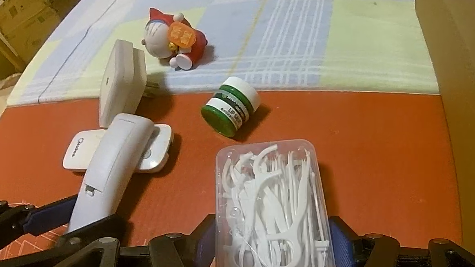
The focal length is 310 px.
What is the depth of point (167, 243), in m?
0.089
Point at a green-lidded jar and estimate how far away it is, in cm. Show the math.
Pixel: (232, 105)
Edges: (212, 127), (249, 84)
Size in pixels = √((249 - 212)² + (127 - 84)²) = 57 px
Real size ≈ 4.1 cm
Distance from the camera = focal length · real size / size in pixels = 310 · 4.1 / 57 = 22.3 cm
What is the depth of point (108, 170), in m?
0.194
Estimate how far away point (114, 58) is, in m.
0.226
